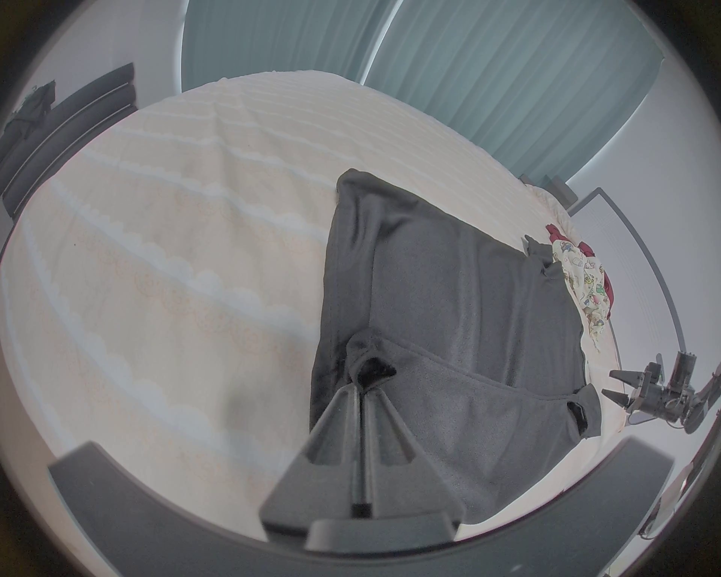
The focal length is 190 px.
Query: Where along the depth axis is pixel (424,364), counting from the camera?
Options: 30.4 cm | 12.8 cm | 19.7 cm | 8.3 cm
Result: 12.8 cm
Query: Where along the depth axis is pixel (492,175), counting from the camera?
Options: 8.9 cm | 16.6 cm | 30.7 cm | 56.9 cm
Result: 56.9 cm
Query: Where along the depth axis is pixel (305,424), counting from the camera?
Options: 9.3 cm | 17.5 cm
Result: 9.3 cm
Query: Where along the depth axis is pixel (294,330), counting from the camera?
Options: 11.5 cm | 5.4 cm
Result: 11.5 cm
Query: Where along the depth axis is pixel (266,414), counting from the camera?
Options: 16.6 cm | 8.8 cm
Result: 8.8 cm
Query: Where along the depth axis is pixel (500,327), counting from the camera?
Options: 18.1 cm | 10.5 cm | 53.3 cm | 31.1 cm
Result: 18.1 cm
